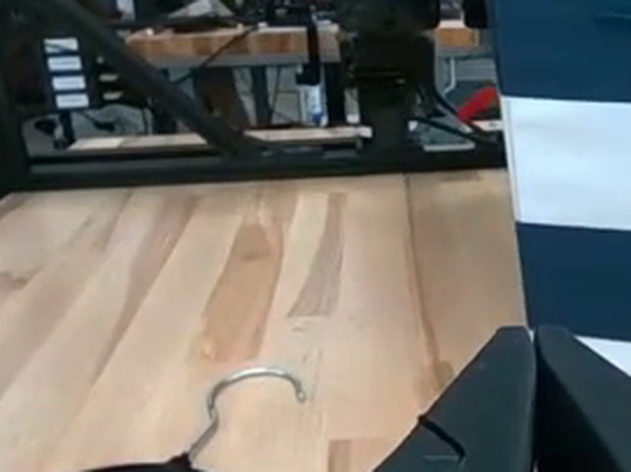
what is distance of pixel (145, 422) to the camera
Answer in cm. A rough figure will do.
41

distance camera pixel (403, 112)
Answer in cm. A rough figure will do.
74

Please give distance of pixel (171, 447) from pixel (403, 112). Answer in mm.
445

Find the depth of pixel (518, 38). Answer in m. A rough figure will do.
0.32

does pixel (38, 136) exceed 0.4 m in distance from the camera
Yes.

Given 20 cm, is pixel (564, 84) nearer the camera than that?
No.

